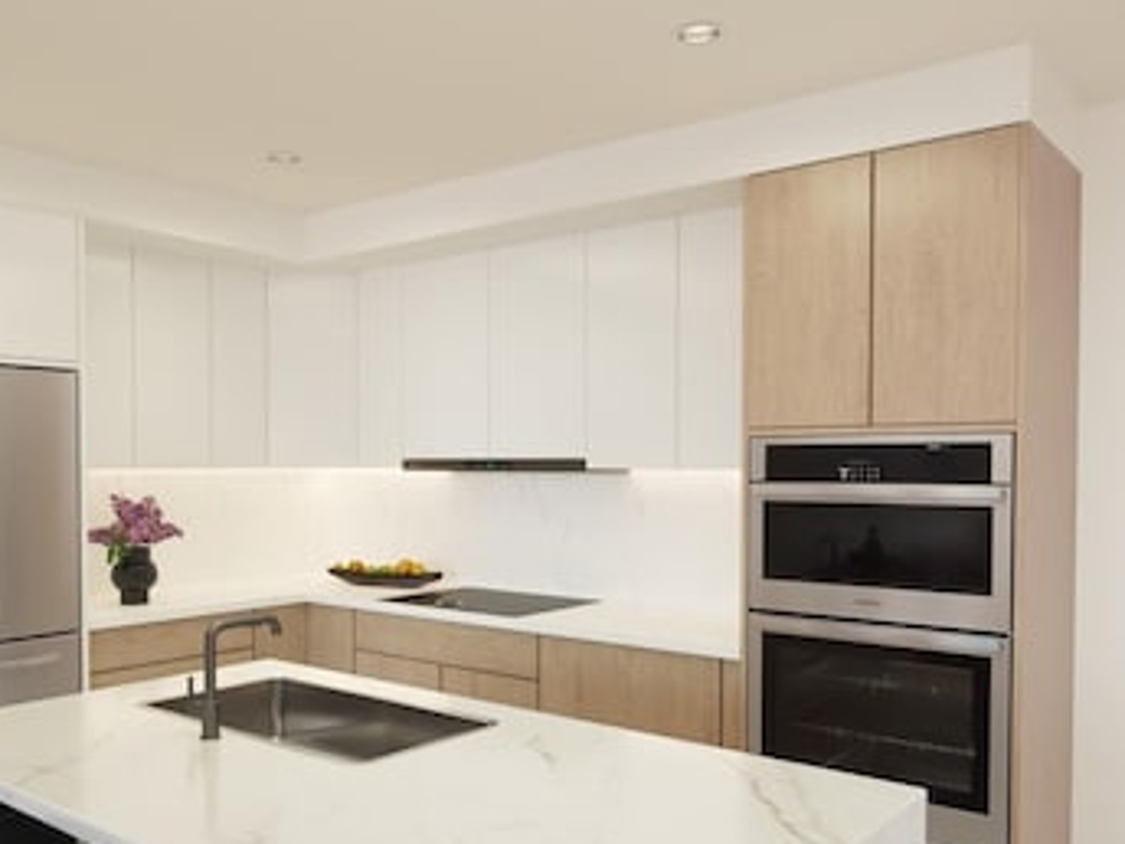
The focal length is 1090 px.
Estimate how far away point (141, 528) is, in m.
4.273
